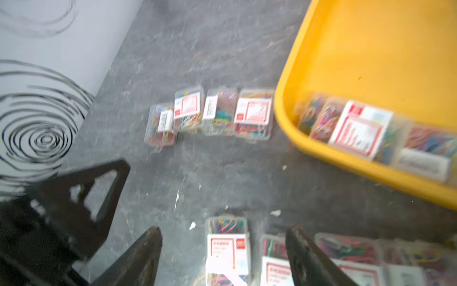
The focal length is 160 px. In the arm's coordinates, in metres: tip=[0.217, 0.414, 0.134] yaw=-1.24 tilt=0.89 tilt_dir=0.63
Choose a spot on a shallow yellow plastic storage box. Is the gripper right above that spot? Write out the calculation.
Shallow yellow plastic storage box: pixel (373, 52)
Spot straight below the gripper: (256, 222)
Offset right in the image: about 0.168 m
Offset up in the image: about 0.197 m
Image right, in the arm's axes = (cos(yaw), sin(yaw)) = (cos(-1.24), sin(-1.24)) = (0.325, -0.946)
Image up, in the arm's axes = (-sin(yaw), cos(yaw)) = (0.946, 0.325)
Move = offset right * image right + offset up * image up = 0.168 * (0.325, -0.946) + 0.197 * (0.946, 0.325) = (0.241, -0.095) m
Target = tip + move = (0.217, 0.414) + (0.241, -0.095) = (0.458, 0.319) m
Length of the move = sqrt(0.241^2 + (-0.095)^2) = 0.259 m
Lined up (within 0.02 m)? 0.259 >= 0.02, so no
